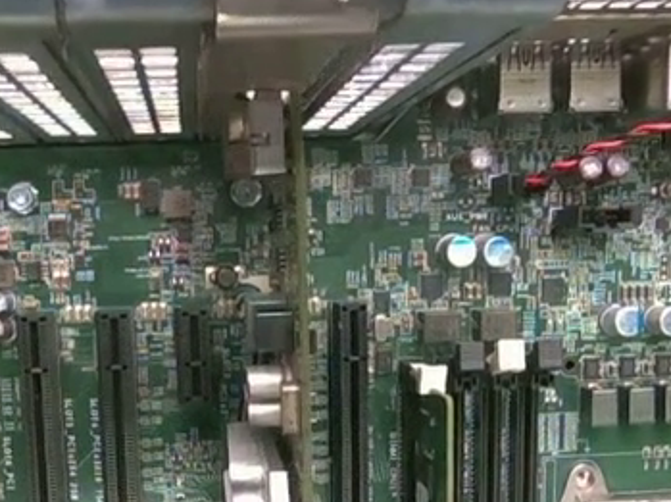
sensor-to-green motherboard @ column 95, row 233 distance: 7.7 inches
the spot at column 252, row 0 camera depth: 3.7 inches
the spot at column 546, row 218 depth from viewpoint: 8.6 inches
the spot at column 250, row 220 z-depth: 8.0 inches
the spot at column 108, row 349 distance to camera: 7.7 inches
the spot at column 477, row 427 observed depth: 8.3 inches
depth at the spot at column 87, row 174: 7.7 inches
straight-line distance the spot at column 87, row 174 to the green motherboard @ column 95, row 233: 0.6 inches
